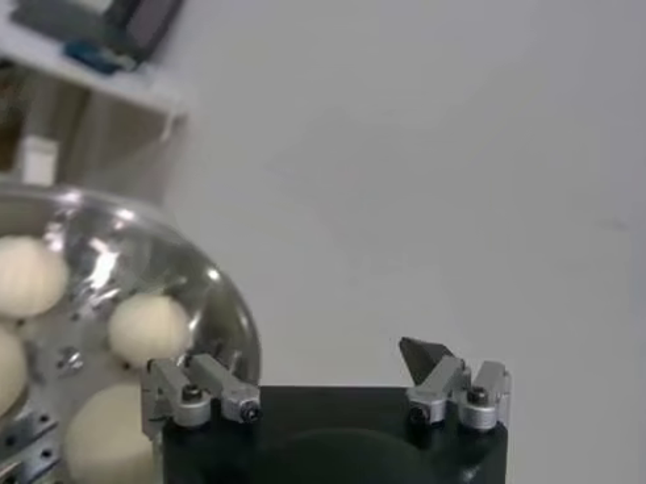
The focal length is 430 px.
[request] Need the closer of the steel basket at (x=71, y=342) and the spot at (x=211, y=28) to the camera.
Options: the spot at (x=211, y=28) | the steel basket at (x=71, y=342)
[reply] the steel basket at (x=71, y=342)
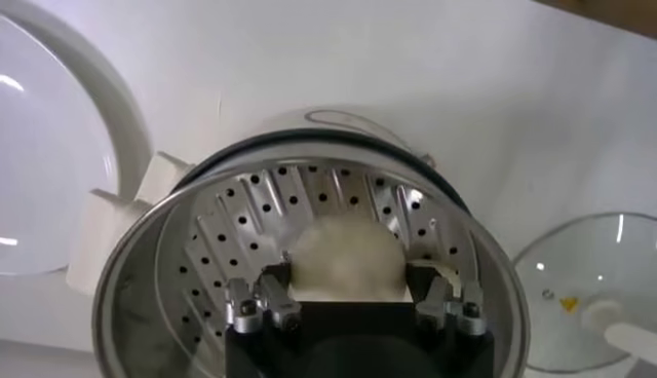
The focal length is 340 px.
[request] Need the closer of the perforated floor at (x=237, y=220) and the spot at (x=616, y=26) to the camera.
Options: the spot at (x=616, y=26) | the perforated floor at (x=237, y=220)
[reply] the perforated floor at (x=237, y=220)
